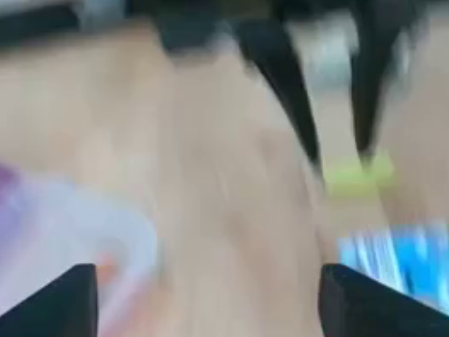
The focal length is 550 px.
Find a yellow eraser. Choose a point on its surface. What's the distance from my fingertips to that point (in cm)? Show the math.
Where the fingertips would meet: at (212, 291), depth ~ 11.0 cm
Yellow eraser: at (352, 178), depth ~ 40.6 cm
Ahead = object depth - fingertip depth = 40.6 - 11.0 = 29.6 cm
Right of the fingertips ~ 13.0 cm
Down from the fingertips ~ -3.1 cm
Total distance = sqrt(ahead**2 + right**2 + down**2) = sqrt(29.6**2 + 13.0**2 + (-3.1)**2) = 32.5 cm
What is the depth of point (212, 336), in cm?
35.1
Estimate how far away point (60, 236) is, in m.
0.428
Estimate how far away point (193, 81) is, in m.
0.528
